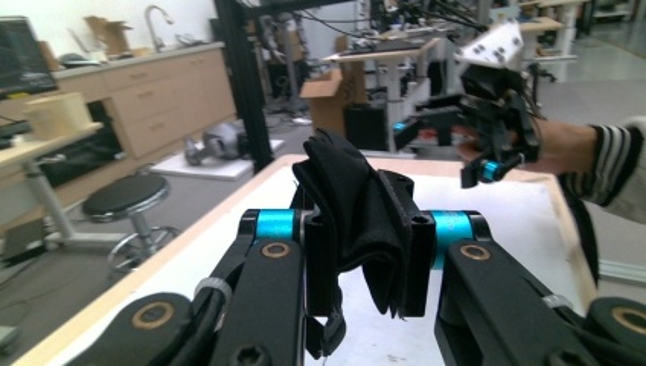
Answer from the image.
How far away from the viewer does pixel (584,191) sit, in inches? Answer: approx. 14.5 inches
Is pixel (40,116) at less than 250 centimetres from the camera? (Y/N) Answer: Y
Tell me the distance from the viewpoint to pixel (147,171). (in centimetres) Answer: approx. 264.2 centimetres
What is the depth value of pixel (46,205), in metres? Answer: approx. 1.612 metres
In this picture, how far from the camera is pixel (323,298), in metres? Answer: approx. 0.090 metres
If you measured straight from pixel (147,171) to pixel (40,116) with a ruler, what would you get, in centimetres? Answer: approx. 140.0 centimetres
